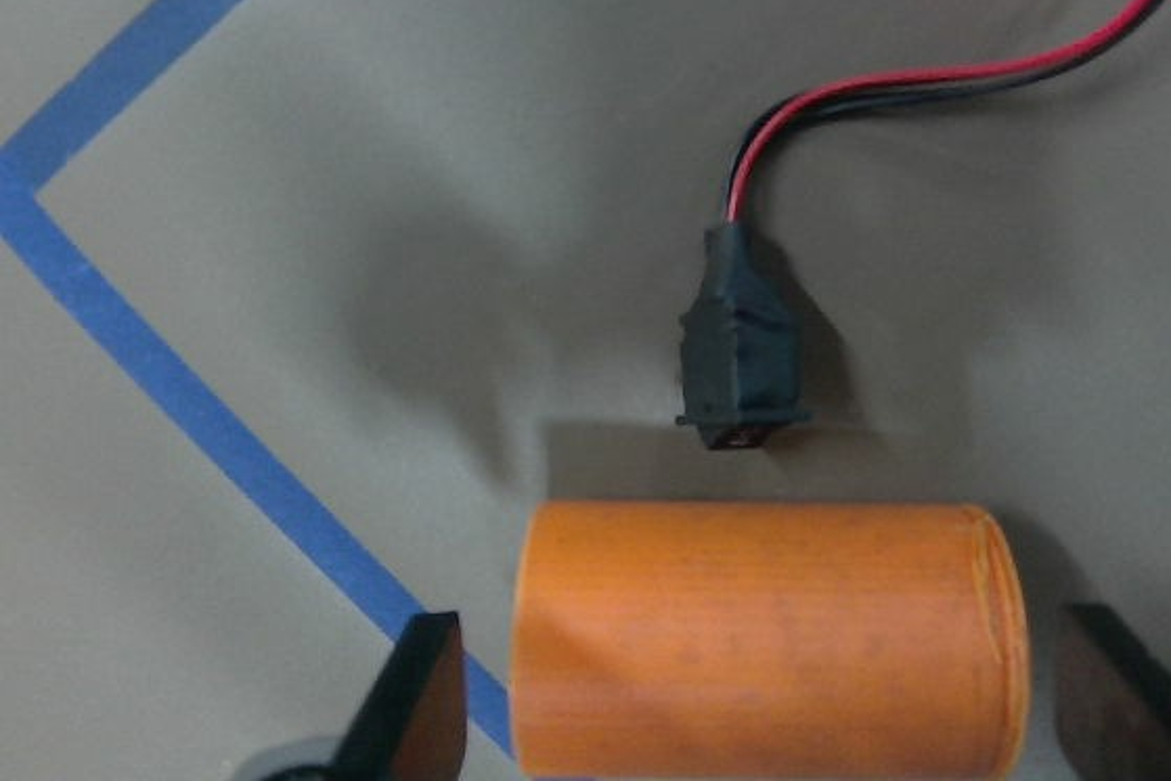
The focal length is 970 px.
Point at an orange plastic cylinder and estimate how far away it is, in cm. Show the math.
Pixel: (700, 639)
Endpoints: (514, 638), (1025, 641)
Apparent size = √((1025 − 514)² + (641 − 638)²) = 511 px
True size ≈ 8.1 cm
Distance from the camera = focal length × true size ÷ apparent size = 970 × 8.1 ÷ 511 = 15.4 cm
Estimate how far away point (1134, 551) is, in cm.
19.2
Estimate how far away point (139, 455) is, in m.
0.189
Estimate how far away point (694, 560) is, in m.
0.162
